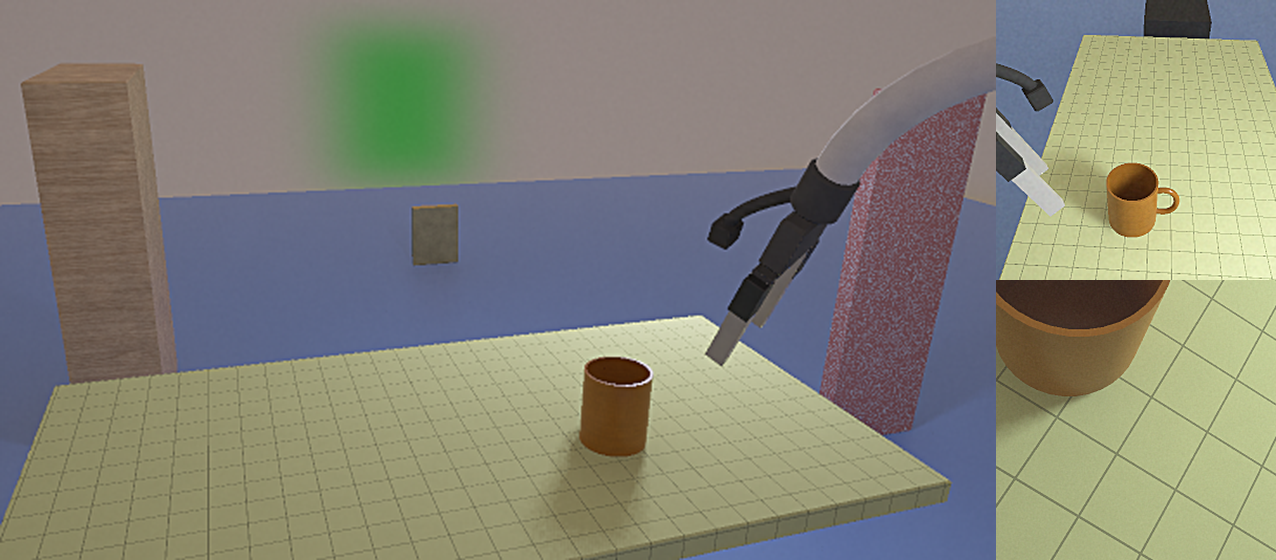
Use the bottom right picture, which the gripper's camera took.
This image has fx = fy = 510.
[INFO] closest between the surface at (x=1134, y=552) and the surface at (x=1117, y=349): The surface at (x=1117, y=349).
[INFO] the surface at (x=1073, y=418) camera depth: 285 millimeters.
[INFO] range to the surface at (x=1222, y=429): 297 millimeters.
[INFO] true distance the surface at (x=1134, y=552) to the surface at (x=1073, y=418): 79 millimeters.
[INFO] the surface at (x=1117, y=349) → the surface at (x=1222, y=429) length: 100 millimeters.
